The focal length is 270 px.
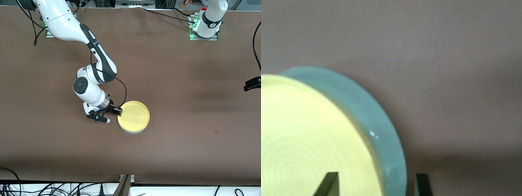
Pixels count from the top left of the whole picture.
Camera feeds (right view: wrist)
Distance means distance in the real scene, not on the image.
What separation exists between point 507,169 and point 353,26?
6.37 inches

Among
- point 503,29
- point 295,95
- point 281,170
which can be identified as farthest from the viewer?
point 281,170

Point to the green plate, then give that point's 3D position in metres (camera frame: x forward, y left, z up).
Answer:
(373,125), at (0.217, 0.014, -0.022)

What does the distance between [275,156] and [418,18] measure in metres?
0.179

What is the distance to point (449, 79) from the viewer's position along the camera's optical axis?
197 millimetres

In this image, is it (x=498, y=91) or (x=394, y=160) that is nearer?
(x=498, y=91)

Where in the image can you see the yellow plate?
(277, 153)

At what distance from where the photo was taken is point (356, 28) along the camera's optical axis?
21.8 centimetres

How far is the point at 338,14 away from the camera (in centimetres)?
22.2

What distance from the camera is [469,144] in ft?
0.650

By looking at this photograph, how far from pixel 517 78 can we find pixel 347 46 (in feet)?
0.440

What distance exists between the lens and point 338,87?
8.91 inches

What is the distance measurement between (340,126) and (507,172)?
0.430 feet

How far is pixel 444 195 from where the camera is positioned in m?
0.210

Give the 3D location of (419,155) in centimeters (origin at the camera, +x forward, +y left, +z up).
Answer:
(21.3, -2.2, -4.6)

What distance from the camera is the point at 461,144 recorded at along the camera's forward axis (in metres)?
0.200

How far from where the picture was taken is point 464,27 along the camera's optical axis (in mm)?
188

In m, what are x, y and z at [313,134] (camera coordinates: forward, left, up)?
(0.228, 0.067, -0.031)

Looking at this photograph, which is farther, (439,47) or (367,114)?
(367,114)
